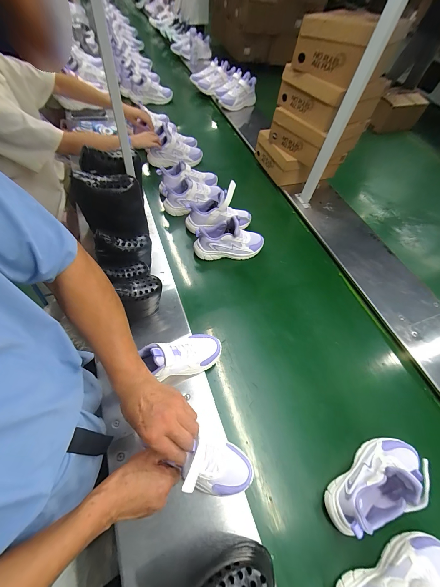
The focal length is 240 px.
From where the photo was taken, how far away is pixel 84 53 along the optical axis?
1405 mm

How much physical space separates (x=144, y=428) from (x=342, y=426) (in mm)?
501

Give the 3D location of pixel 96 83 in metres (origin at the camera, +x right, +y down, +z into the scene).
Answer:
(-0.622, -1.064, 1.243)

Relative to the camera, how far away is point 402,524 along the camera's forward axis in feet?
1.591

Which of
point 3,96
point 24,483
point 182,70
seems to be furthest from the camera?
point 182,70

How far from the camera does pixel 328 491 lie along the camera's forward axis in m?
0.500

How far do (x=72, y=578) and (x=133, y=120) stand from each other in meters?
1.489

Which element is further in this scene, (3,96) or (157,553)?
(3,96)

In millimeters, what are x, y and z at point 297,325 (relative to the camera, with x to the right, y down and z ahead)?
(236, 96, 735)

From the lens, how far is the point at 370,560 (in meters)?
0.457

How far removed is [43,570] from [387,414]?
703 mm

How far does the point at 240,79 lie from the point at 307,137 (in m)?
0.854

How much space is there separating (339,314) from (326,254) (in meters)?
0.239

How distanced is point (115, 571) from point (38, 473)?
640 mm

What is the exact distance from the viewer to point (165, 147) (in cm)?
102.9

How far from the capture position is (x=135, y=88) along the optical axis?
131.3cm

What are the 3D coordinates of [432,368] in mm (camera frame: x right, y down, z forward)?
(591, 207, 670)

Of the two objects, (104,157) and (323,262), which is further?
(323,262)

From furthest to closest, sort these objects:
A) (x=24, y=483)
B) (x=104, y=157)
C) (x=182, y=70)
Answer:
(x=182, y=70)
(x=104, y=157)
(x=24, y=483)

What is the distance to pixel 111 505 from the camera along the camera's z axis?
0.328 meters

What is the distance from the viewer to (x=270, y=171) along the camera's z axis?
3.595 ft

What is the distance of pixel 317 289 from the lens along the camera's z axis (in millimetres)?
814

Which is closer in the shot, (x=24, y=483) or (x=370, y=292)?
(x=24, y=483)
